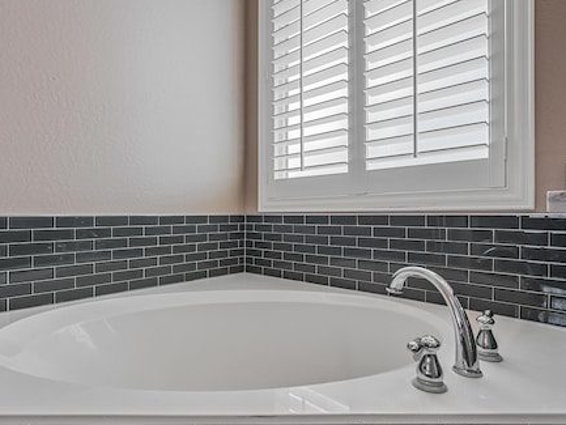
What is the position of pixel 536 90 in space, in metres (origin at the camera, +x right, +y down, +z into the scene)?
(0.77, -0.37, 1.45)

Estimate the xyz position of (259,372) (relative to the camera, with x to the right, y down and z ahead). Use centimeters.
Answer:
(-10, 64, 182)

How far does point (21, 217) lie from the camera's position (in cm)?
158

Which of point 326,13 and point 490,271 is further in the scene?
point 326,13

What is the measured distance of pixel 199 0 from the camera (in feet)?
7.07

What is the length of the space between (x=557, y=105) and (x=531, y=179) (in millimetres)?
231

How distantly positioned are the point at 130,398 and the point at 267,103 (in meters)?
1.72

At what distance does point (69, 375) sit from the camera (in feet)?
4.54

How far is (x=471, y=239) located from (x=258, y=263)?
3.60ft

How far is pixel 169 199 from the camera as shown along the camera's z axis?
2040 millimetres

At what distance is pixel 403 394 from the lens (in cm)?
87

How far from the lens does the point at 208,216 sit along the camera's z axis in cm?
221

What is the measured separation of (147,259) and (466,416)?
1.49 metres

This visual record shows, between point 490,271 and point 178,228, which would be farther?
point 178,228

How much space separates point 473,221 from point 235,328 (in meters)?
1.00

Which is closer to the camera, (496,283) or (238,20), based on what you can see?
(496,283)

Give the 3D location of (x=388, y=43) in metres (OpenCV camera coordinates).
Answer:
(0.40, -0.65, 1.78)

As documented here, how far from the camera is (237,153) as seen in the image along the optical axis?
7.69 feet

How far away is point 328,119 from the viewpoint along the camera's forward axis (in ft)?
6.53

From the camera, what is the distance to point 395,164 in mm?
1791

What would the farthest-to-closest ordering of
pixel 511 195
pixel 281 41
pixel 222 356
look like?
pixel 281 41, pixel 222 356, pixel 511 195

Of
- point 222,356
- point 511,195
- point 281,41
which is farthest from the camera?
point 281,41

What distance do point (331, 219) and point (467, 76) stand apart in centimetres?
79
